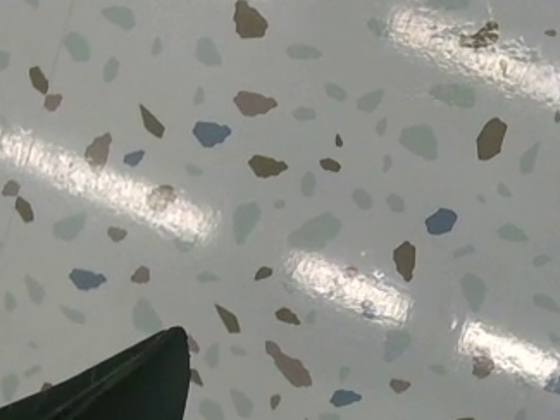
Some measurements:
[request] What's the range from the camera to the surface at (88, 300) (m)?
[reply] 0.372
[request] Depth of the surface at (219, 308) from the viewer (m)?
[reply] 0.355
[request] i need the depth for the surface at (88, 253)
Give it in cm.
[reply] 37.0
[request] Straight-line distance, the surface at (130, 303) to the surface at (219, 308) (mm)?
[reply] 48
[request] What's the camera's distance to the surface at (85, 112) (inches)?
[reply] 14.2
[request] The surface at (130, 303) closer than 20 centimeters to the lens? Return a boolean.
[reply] false
